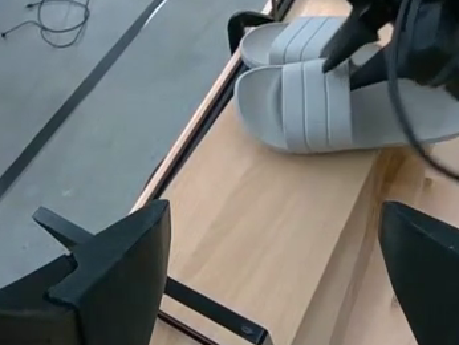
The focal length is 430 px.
Where is the light grey foam slide located at <305, 114> left-right relative to the gripper fingers, and how far?
A: right: 63 mm
B: left: 63 mm
Answer:
A
How much reach is still needed along the approach axis to get level with the light grey foam slide located at <305, 114>?
A: 353 mm
B: 175 mm
C: 87 mm
Answer:
A
